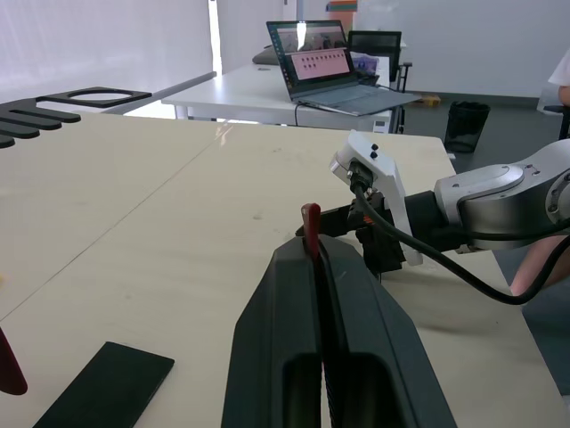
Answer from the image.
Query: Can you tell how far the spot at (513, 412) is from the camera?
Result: 0.212 meters
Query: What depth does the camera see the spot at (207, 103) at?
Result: 1.049 meters
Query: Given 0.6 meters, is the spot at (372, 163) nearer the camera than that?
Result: yes
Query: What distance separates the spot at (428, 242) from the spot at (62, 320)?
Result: 0.293 meters
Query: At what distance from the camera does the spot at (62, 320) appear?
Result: 0.270 meters
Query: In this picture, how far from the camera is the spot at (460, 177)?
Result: 0.275 meters
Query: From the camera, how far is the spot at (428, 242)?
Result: 0.276 meters
